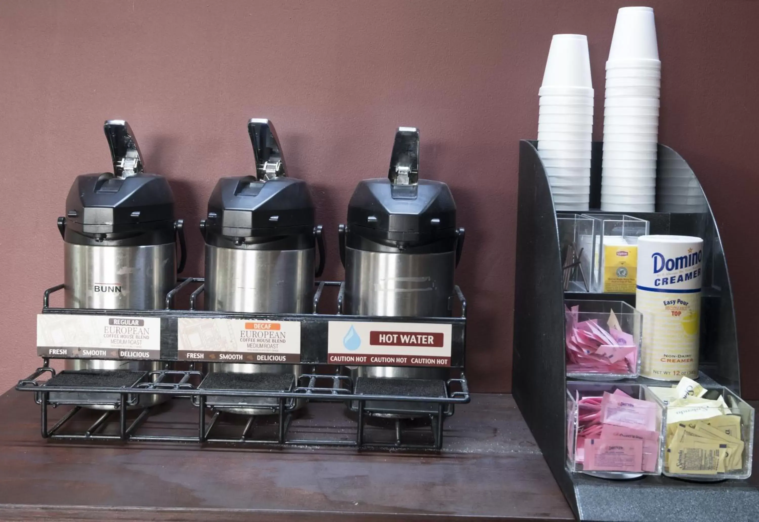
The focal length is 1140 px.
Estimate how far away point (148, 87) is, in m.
1.696
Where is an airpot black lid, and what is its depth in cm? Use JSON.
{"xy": [261, 202], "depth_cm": 151.1}
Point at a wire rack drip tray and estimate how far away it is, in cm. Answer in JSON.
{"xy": [92, 383], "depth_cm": 150.6}
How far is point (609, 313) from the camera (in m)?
1.466
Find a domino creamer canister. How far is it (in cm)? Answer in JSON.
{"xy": [669, 305], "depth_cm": 141.8}
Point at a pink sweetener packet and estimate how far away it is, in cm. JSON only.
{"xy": [613, 455], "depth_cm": 134.6}
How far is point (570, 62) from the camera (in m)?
1.576
